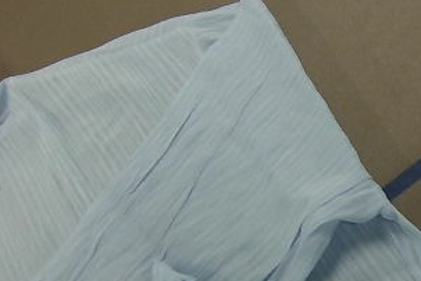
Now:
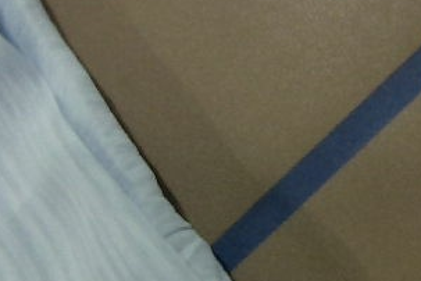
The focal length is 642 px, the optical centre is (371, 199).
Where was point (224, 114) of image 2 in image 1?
[391, 128]
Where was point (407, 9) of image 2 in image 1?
out of view
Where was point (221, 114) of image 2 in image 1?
[389, 128]
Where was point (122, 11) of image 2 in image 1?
[342, 74]
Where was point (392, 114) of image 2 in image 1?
out of view
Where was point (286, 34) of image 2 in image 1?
out of view
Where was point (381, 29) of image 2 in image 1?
out of view
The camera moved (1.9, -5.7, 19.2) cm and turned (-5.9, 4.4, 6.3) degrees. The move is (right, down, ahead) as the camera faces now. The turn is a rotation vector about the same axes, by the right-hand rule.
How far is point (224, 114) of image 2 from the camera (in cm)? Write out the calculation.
In image 1: (391, 128)
Lens distortion: small
Without the rotation = (391, 128) rotated by (5.9, -4.4, -6.3) degrees = (330, 61)
Shift in x = 330 − 224 = 106 px
Pixels from centre = 330 − 371 = -41 px
Depth = (focal length × move right − pixels from centre × move ahead) / shift = (642 × 1.9 − (-41) × 19.2) / 106 = (1219.8 − (-787.2)) / 106 = 2007 / 106 = 18.9 cm
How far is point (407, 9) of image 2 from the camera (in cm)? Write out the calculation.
In image 1: out of view, so can't triangulate
Depth ≈ 18.4 cm
